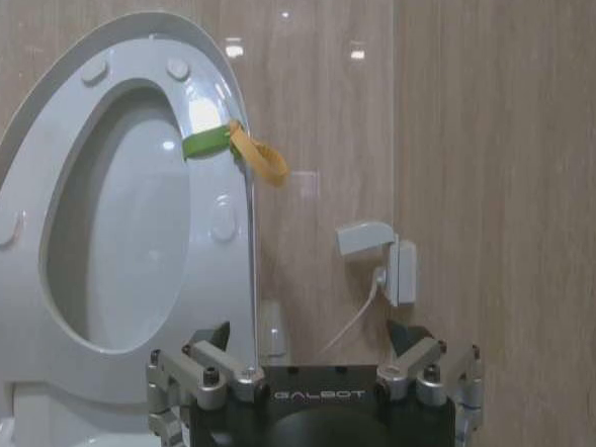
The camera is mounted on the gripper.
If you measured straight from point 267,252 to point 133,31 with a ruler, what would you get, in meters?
0.437 metres
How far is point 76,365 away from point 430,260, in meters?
0.556 metres
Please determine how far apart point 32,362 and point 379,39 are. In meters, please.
0.827 metres
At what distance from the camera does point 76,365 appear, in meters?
0.422 metres
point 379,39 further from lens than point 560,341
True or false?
true
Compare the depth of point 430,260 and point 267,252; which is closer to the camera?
point 430,260
